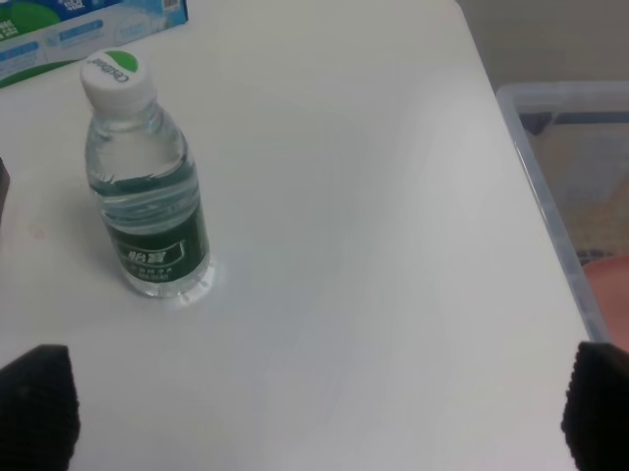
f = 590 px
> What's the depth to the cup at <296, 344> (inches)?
The camera can't see the cup from here.
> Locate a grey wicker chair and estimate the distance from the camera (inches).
I'd need a view that shows the grey wicker chair, and this one doesn't.
